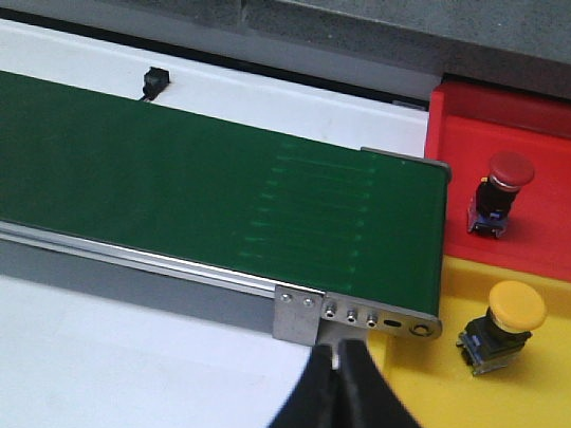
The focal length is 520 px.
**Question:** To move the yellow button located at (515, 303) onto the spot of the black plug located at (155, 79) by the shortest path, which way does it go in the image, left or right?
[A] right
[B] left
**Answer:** B

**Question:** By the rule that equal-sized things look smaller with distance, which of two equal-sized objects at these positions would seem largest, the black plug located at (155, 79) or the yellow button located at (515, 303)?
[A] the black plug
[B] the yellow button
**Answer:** B

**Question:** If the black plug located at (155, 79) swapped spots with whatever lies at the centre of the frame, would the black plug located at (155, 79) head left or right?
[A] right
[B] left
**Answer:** A

